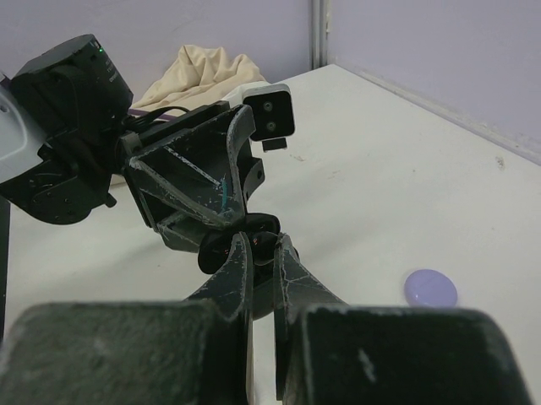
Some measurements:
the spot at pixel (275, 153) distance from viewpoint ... 54.4 cm
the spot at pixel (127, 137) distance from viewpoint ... 19.8 cm
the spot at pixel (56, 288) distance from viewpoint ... 39.3 cm
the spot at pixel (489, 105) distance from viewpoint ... 50.0 cm
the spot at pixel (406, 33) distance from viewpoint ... 57.4 cm
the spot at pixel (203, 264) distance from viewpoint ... 15.9 cm
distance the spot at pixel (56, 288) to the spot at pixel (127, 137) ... 29.6 cm
